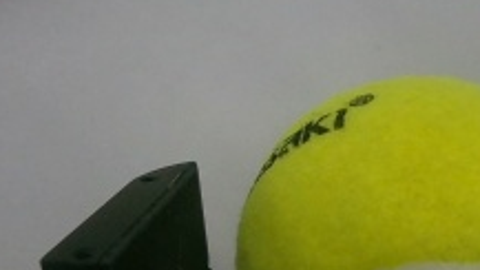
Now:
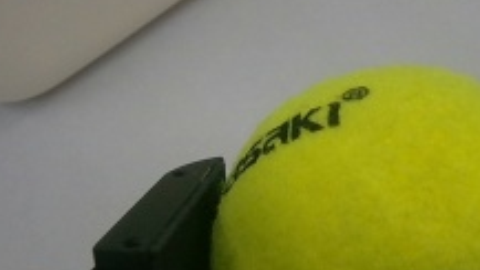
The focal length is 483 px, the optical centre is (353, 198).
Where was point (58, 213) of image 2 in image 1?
out of view
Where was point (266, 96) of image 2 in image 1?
[211, 0]
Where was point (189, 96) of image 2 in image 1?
[110, 4]
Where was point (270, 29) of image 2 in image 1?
out of view
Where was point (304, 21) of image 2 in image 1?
out of view
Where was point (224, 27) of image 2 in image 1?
out of view
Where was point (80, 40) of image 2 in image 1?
out of view
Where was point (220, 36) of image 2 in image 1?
out of view
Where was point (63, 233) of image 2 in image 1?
out of view
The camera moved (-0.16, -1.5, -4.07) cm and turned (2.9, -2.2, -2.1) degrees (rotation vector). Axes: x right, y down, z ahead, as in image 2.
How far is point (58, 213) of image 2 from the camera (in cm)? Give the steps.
Match in image 1: out of view, so can't triangulate
Depth: about 18.7 cm
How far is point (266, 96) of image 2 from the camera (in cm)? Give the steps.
Match in image 1: (211, 0)
Lens distortion: small
With the camera's turn undone = (211, 0) rotated by (-2.9, 2.2, 2.1) degrees = (240, 25)
Parallax in y = 25 - 96 = -71 px
Pixels from centre = 25 - 198 = -173 px
Depth = (focal length * move down - pixels from centre * move ahead) / parallax = (483 * (-1.5) - (-173) * (-4.07)) / (-71) = (-724.5 - 704.11) / (-71) = -1428.61 / (-71) = 20.1 cm
